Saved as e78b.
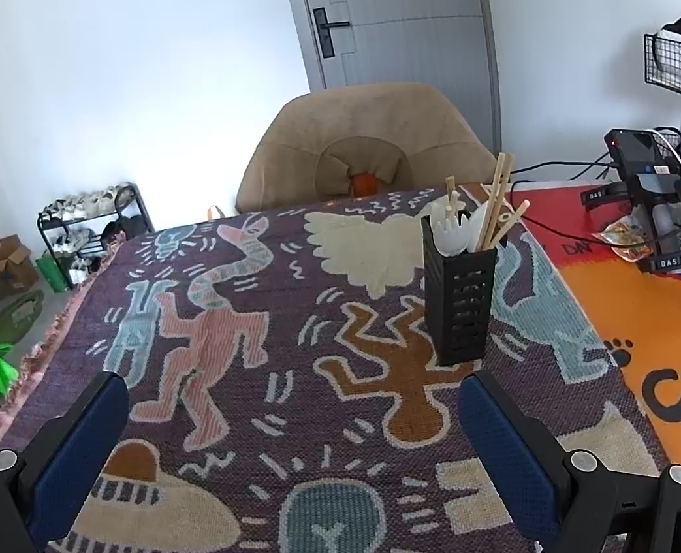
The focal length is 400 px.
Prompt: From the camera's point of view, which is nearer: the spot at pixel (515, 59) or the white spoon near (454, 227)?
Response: the white spoon near (454, 227)

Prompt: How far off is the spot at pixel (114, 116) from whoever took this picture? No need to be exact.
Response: 66 inches

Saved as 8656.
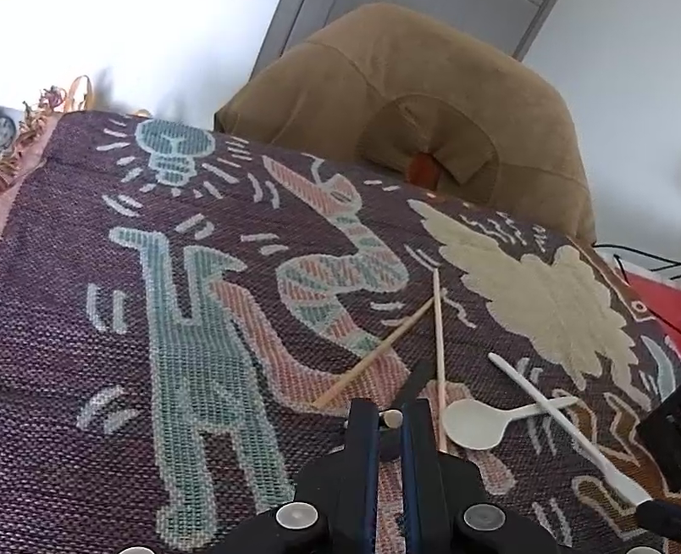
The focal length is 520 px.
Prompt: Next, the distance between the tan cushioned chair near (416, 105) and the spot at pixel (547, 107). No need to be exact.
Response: 8 inches

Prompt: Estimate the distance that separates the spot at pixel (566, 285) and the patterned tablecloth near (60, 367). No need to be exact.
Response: 20 inches

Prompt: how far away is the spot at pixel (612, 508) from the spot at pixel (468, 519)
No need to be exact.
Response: 12 inches

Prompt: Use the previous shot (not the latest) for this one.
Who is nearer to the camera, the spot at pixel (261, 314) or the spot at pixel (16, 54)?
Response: the spot at pixel (261, 314)

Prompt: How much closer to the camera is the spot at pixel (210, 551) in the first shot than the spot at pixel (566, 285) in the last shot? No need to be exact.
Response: 12 inches

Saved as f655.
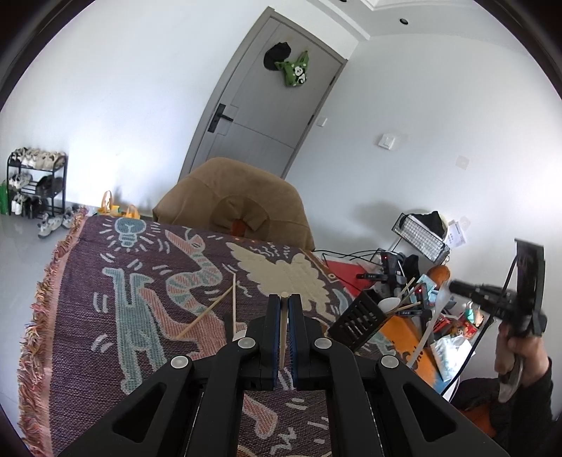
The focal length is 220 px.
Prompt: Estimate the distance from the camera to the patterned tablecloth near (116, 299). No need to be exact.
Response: 10 inches

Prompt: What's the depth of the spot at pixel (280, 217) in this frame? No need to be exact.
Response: 30 inches

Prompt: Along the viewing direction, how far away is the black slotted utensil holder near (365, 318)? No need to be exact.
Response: 14 inches

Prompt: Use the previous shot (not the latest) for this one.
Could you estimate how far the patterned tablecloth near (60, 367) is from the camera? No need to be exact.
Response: 9 inches

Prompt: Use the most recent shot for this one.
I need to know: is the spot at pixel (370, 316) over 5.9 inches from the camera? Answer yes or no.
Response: yes

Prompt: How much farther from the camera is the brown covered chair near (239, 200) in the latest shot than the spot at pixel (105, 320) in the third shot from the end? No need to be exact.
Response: 9 inches

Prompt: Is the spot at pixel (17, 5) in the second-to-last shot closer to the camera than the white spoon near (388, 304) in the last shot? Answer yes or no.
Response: no

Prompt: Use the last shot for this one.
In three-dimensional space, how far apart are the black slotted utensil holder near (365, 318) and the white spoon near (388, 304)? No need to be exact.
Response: 2 inches

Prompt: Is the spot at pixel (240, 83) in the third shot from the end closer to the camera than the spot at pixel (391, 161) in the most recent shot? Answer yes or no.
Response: no

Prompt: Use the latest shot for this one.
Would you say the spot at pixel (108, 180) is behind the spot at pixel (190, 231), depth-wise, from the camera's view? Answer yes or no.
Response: yes

